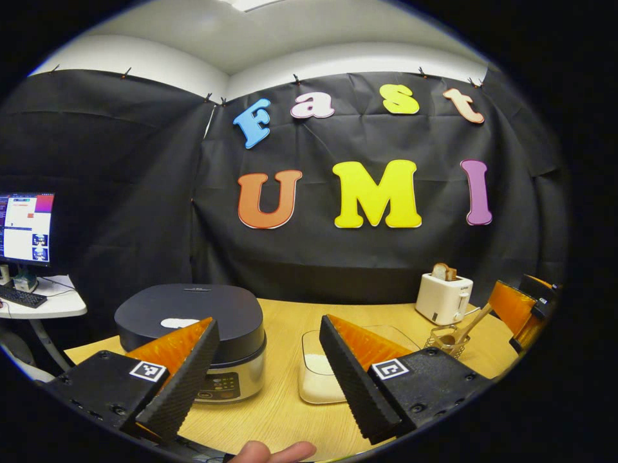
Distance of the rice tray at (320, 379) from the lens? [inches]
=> Around 11.1 inches.
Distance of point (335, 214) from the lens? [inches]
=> Around 30.2 inches.
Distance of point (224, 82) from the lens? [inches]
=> Around 51.9 inches.
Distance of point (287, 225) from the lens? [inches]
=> Around 32.2 inches.
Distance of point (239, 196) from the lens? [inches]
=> Around 35.2 inches.
